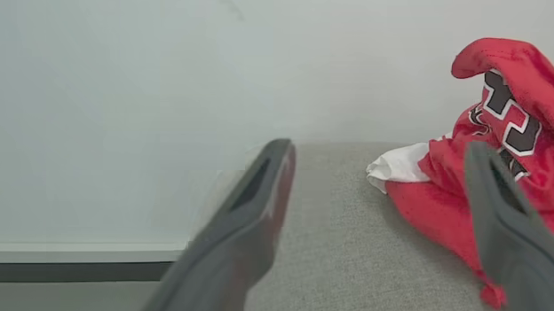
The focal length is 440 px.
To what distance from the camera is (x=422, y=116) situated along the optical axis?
0.61m

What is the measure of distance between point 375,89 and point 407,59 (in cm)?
6.1

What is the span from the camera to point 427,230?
304 millimetres

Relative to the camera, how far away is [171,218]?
697mm

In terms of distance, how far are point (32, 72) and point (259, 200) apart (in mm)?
565

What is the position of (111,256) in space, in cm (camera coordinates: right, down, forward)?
(-23.6, 14.6, 71.5)

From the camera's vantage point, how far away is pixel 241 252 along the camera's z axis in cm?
8.4

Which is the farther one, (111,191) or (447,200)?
(111,191)

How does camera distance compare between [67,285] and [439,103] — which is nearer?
[439,103]

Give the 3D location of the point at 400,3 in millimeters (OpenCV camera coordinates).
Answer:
(152, -195, 522)

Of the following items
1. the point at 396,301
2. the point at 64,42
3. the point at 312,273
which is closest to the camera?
the point at 396,301

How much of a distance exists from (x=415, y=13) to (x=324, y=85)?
15.4cm

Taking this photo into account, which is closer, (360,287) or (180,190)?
(360,287)

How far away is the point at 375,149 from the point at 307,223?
138mm

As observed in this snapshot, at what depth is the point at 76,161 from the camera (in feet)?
2.10

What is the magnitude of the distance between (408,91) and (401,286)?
0.36 m

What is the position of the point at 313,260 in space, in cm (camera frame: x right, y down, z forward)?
(2.7, 7.8, 32.8)

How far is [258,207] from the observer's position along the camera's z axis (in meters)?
0.09

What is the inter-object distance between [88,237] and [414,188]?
0.54m

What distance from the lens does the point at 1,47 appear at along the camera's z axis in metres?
0.56

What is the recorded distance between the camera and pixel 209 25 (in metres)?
0.54

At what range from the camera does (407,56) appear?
22.07 inches

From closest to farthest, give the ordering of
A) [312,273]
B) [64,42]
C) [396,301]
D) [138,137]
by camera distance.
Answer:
[396,301], [312,273], [64,42], [138,137]
